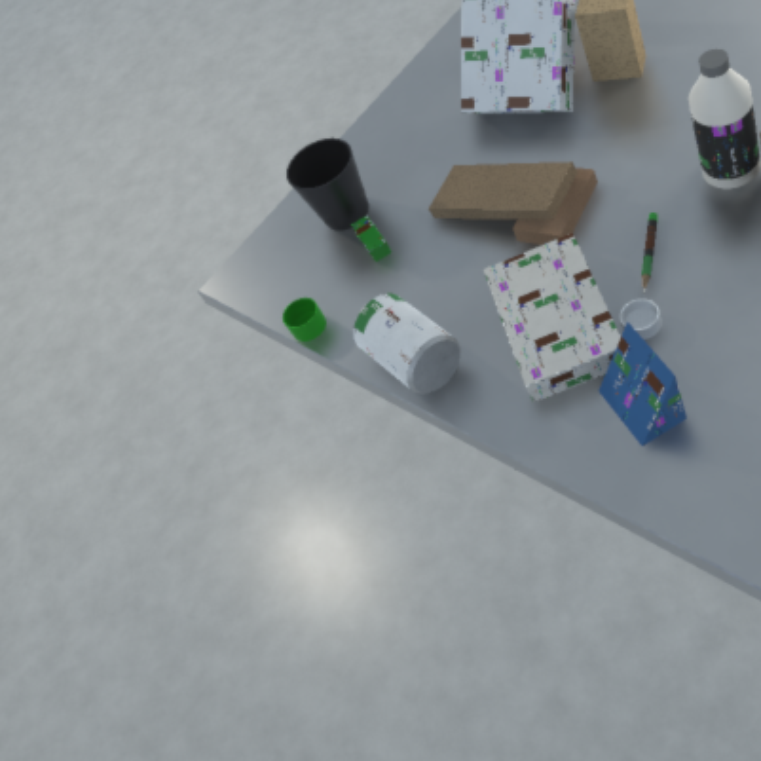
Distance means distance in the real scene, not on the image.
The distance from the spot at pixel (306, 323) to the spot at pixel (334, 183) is 18.3 cm.
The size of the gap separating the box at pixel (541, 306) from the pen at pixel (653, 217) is 4.4 cm.
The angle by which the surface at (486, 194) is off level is 10 degrees.
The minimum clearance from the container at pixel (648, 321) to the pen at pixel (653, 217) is 1.9 cm.
